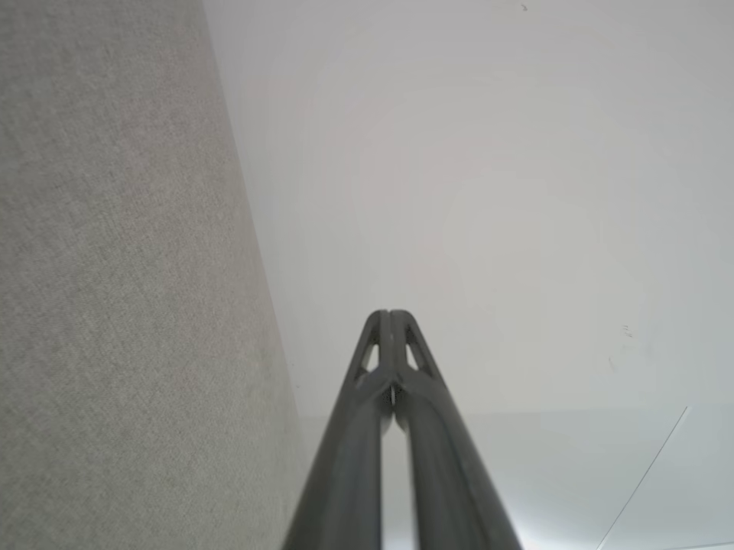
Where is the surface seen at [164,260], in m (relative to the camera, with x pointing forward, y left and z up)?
(0.235, 0.122, 0.009)

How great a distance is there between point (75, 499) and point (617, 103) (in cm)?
61.3

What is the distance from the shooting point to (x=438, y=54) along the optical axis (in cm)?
45.5

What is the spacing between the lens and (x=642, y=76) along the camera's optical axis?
422 mm

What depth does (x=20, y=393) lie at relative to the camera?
15.3cm

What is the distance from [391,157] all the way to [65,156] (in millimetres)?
422

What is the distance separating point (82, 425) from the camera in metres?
0.179

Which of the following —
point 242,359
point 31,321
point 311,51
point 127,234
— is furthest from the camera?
point 311,51

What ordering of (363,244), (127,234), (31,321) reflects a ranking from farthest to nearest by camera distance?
(363,244), (127,234), (31,321)

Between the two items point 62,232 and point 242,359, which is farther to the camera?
point 242,359

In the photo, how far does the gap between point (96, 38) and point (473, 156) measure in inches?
17.37

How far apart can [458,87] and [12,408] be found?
1.666ft

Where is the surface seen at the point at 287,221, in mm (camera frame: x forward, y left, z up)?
(611, 127, 87)

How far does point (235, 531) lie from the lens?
30.2 centimetres

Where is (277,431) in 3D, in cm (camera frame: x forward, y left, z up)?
(41.2, 9.5, -16.6)

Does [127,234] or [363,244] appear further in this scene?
[363,244]

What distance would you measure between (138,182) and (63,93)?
0.056 metres

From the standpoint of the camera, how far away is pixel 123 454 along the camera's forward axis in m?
0.201

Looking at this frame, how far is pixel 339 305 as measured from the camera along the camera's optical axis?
2.288 feet

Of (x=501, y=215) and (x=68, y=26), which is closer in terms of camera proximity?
(x=68, y=26)

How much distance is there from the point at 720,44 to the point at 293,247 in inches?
25.00

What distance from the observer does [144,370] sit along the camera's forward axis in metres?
0.217

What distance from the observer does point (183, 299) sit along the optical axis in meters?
0.251
